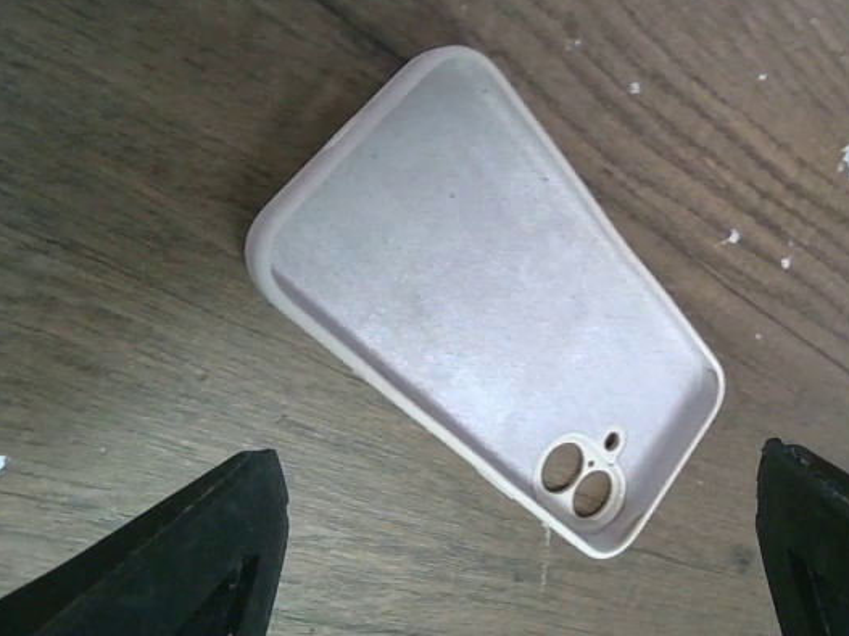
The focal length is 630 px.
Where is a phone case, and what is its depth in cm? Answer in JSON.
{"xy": [440, 248], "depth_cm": 16.5}
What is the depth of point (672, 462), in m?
0.21
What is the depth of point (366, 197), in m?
0.15
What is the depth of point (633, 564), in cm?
22.0
